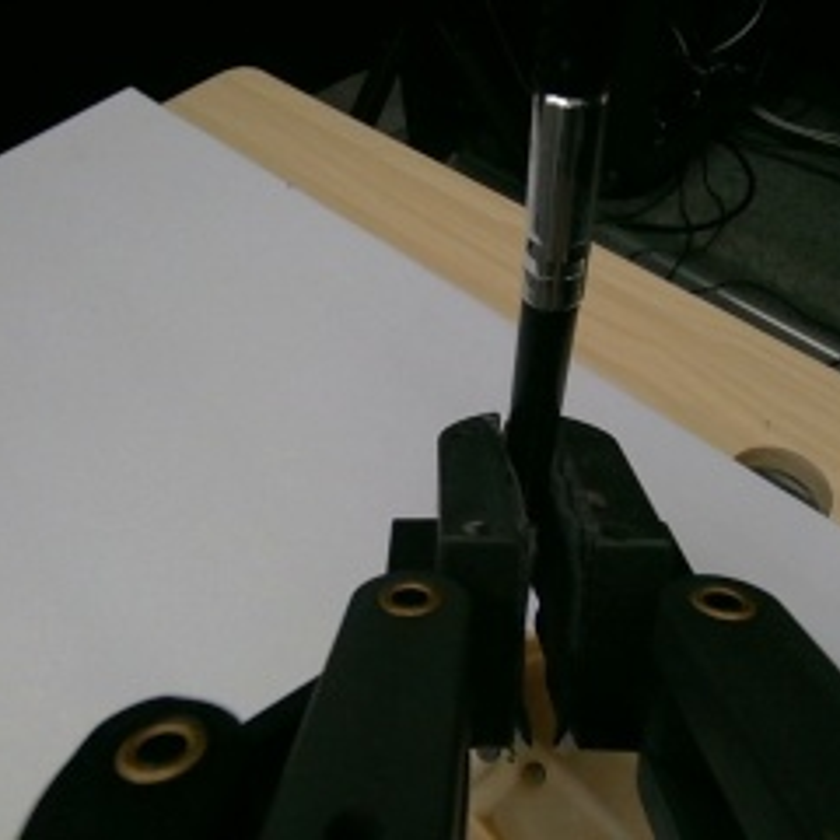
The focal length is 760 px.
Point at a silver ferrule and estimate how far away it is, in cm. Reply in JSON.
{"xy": [565, 117], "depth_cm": 7.0}
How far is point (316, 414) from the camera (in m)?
0.381
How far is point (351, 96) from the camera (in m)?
1.465
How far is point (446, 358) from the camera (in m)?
0.396
